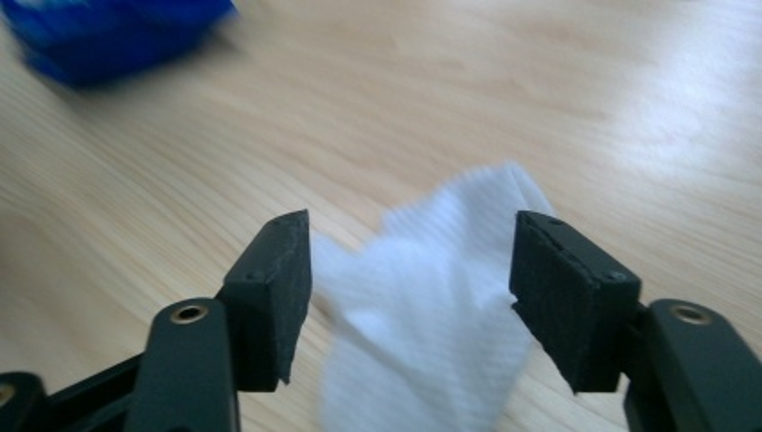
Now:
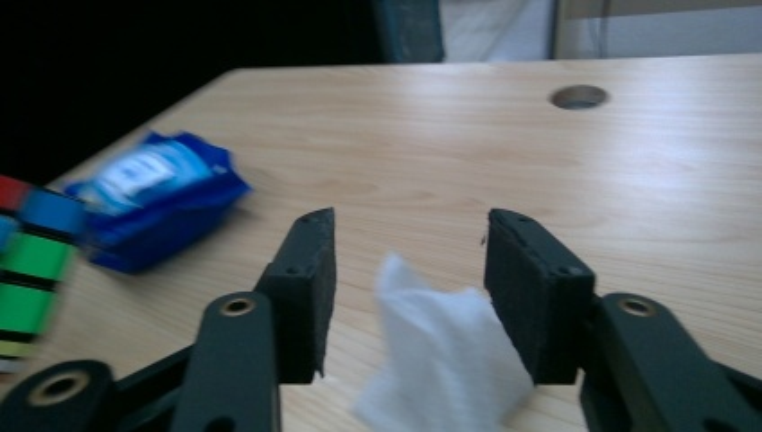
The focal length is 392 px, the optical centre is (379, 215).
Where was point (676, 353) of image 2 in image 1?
on the gripper
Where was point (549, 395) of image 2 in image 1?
hidden
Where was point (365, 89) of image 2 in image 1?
out of view
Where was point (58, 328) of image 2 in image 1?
out of view
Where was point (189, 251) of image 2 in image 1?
[151, 76]
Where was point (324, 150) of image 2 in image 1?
out of view
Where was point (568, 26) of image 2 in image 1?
out of view
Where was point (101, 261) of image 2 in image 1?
[33, 63]
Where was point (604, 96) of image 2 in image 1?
out of view
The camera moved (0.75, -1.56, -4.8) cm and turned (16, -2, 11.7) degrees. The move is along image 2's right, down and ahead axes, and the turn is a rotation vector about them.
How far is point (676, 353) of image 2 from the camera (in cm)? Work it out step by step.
Same point in image 1: it moves with the camera, so can't triangulate
Depth: about 5.6 cm
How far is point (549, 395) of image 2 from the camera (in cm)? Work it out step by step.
Same point in image 1: hidden, so can't triangulate
Depth: about 17.8 cm
